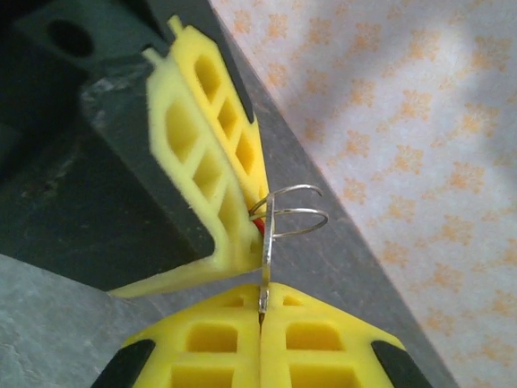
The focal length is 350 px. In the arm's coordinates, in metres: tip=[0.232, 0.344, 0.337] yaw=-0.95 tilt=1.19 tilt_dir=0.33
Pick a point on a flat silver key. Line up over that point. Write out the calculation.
Flat silver key: at (264, 262)
Where the gripper would land: below the image
Error right in the image ≈ -0.005 m
Error up in the image ≈ 0.006 m
Image right, in the arm's axes = (cos(yaw), sin(yaw)) = (cos(-0.95), sin(-0.95)) = (0.582, -0.813)
Image up, in the arm's axes = (-sin(yaw), cos(yaw)) = (0.813, 0.582)
Move = error right * image right + error up * image up = -0.005 * (0.582, -0.813) + 0.006 * (0.813, 0.582) = (0.002, 0.008) m
Goal = tip + move = (0.232, 0.344) + (0.002, 0.008) = (0.234, 0.352) m
Length of the move = sqrt(0.002^2 + 0.008^2) = 0.008 m
Lined up before the move (within 0.02 m)? 0.008 < 0.02, so yes
